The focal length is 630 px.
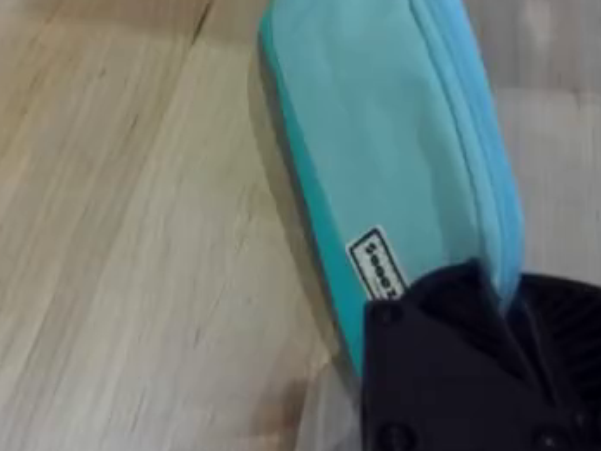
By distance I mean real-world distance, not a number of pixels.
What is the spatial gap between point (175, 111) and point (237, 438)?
15.2cm

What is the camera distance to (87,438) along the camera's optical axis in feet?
0.785

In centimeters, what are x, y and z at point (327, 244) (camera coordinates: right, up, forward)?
(1.1, -0.7, 24.1)

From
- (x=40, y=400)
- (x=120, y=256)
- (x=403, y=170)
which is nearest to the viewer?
(x=403, y=170)

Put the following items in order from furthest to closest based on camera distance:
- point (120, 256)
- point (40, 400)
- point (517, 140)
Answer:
point (517, 140) → point (120, 256) → point (40, 400)

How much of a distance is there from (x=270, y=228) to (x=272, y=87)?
3.10 inches

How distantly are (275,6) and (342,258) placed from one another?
0.118 meters

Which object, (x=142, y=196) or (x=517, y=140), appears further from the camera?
(x=517, y=140)

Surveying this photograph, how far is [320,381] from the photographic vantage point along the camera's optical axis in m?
0.258

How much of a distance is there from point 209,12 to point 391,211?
176 mm

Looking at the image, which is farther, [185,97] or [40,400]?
[185,97]

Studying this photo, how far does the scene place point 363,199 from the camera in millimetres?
225

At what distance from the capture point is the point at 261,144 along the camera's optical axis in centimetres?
30.3

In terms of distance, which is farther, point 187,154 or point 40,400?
point 187,154

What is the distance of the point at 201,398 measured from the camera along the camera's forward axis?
0.250 metres

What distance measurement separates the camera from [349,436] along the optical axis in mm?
250

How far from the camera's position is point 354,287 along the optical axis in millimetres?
232

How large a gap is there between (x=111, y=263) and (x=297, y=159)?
89 mm

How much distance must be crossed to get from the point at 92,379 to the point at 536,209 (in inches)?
8.51

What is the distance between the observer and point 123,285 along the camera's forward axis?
0.871ft

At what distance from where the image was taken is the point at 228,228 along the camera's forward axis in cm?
28.2

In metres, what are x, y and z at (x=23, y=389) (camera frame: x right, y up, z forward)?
(-0.102, -0.061, 0.244)

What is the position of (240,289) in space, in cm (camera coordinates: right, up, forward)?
(-2.5, -2.7, 27.1)
